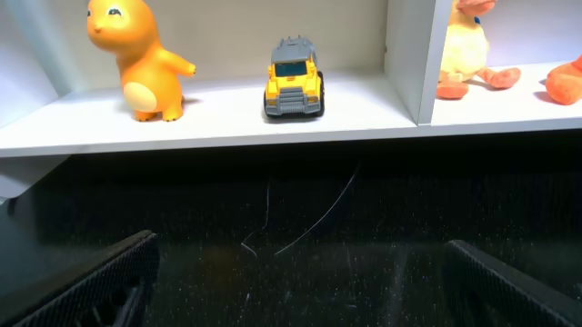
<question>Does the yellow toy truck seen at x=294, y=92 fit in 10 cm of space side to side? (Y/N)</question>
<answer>Y.</answer>
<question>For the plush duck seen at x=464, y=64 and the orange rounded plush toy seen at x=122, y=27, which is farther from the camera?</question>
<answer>The plush duck.</answer>
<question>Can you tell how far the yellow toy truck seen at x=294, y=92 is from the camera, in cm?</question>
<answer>29.5 cm.</answer>
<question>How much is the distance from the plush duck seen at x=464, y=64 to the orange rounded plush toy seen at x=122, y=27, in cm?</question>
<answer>37.1 cm.</answer>
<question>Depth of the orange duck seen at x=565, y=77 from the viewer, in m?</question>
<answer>0.296 m.</answer>
